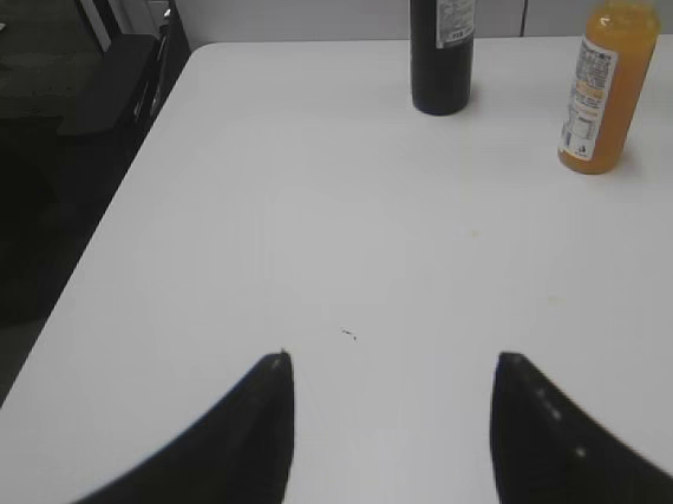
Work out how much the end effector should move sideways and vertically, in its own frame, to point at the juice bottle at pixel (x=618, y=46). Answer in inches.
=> Right: 6.5 in / up: 2.2 in
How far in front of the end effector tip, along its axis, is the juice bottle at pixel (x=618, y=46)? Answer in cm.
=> Approximately 33.7 cm
